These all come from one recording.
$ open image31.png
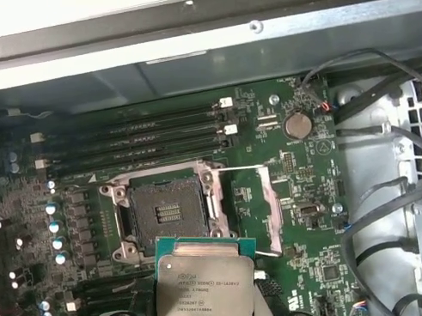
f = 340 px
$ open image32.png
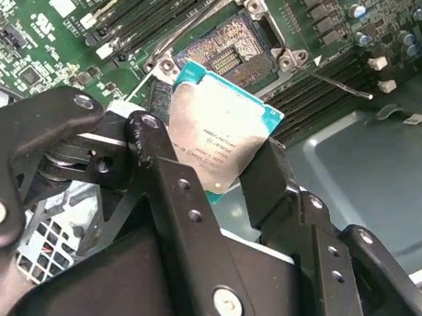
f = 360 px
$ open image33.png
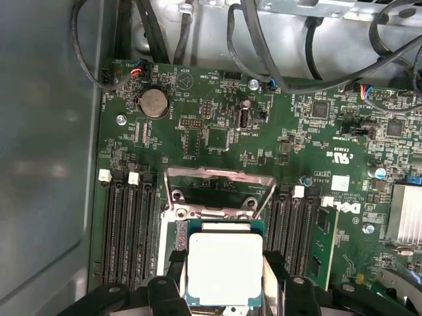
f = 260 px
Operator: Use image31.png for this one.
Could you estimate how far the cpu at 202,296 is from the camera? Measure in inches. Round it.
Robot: Maybe 6 inches.
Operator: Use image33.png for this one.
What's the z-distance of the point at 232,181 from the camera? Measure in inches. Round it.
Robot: Its depth is about 8 inches.
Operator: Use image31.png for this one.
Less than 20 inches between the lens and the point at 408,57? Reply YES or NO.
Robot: YES.
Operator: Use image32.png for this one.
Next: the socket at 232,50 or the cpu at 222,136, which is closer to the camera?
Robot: The cpu is in front.
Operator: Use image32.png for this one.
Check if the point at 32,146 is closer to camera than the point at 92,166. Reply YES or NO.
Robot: YES.
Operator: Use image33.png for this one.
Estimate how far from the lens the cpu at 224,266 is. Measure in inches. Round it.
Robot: Close to 6 inches.
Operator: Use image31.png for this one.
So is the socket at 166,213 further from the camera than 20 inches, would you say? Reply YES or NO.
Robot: NO.
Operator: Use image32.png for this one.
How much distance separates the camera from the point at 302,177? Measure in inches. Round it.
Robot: About 11 inches from the camera.
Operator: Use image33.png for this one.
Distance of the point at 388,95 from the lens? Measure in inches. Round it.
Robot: 8 inches from the camera.
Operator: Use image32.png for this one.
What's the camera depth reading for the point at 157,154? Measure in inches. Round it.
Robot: 4 inches, roughly.
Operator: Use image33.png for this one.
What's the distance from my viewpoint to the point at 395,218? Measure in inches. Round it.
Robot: I'd estimate 8 inches.
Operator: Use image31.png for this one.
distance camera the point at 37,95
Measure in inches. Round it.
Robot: 8 inches or so.
